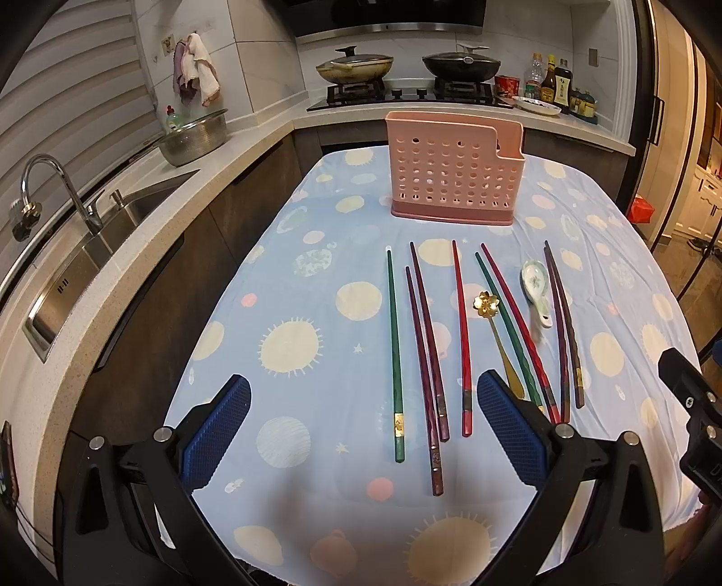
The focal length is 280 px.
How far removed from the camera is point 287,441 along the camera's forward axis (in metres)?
0.20

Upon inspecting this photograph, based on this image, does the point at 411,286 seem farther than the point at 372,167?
No

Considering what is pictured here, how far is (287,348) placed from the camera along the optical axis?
26.5 centimetres

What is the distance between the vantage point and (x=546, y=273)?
0.28 meters

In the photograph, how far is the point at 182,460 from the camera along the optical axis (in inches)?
2.21

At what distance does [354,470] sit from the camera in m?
0.18

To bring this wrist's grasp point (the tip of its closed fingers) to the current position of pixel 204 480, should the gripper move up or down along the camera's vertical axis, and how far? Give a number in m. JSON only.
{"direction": "down", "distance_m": 0.025}

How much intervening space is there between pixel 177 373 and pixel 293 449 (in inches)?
15.28

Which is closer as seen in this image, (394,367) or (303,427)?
(303,427)

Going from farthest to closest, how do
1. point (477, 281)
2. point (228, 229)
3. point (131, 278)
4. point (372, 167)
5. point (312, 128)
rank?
1. point (312, 128)
2. point (228, 229)
3. point (372, 167)
4. point (131, 278)
5. point (477, 281)

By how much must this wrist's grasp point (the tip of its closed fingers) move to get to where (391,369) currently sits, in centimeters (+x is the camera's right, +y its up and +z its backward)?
(2.7, -3.3, -10.9)

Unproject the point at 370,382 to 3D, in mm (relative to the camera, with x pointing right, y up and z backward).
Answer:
(8, -78, -233)

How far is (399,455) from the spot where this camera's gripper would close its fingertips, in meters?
0.11

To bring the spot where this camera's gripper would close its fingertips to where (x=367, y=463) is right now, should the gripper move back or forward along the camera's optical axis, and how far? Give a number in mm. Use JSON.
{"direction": "forward", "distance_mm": 55}

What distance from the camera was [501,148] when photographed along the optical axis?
0.33 meters

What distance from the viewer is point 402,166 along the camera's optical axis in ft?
1.12

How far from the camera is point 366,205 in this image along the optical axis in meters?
0.42

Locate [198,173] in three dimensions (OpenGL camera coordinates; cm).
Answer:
(-40.0, 29.3, -55.2)

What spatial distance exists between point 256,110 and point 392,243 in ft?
2.86

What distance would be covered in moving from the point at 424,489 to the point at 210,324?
28.6 cm

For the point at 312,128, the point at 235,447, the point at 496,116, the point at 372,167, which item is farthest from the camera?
the point at 312,128

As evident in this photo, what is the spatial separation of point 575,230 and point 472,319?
0.912 feet

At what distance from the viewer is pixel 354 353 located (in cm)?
25.4

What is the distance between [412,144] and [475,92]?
2.958 ft

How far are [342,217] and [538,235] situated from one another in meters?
0.30

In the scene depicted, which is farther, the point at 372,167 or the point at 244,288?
the point at 372,167

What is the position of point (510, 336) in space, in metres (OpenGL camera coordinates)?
(0.146, -0.043, -0.243)
